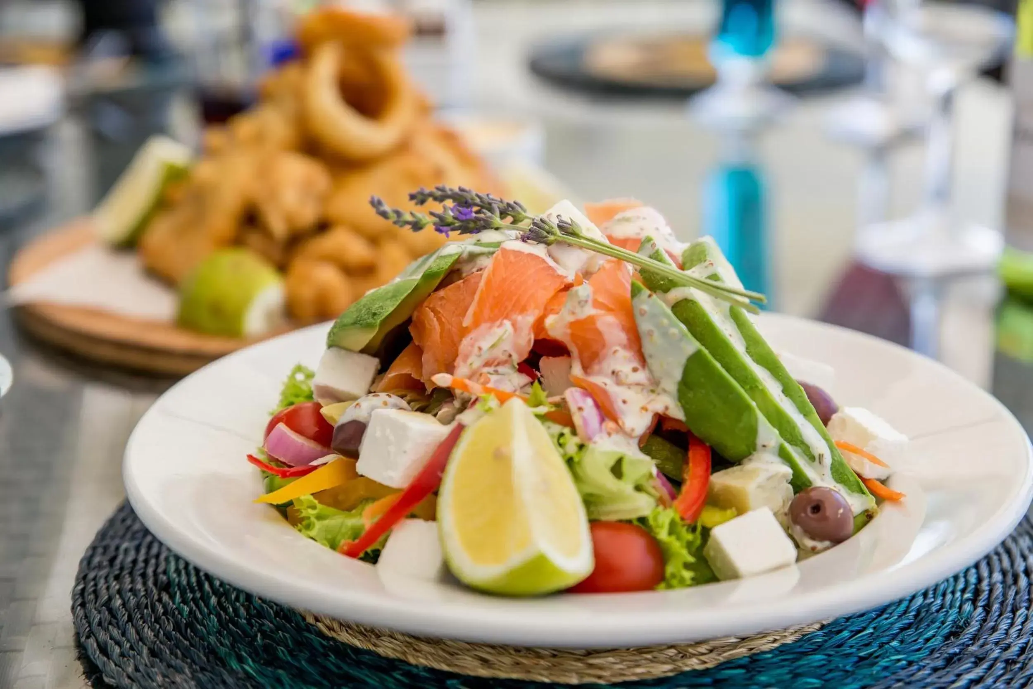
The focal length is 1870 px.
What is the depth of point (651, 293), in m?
0.583
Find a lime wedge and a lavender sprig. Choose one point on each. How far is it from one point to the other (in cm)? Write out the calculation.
Lime wedge: pixel (512, 509), depth ~ 53.4 cm
Lavender sprig: pixel (537, 232), depth ~ 58.4 cm
Gap across the image ~ 8.3 cm
Depth gap = 58.4 - 53.4 = 5.0 cm
Total distance = sqrt(gap across the image**2 + depth gap**2) = sqrt(8.3**2 + 5.0**2) = 9.7 cm
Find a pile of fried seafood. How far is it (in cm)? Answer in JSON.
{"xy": [319, 170], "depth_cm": 92.5}
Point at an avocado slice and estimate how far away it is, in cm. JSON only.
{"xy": [755, 370], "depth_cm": 58.9}
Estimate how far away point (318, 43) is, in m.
0.954
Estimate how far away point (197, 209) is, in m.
0.935
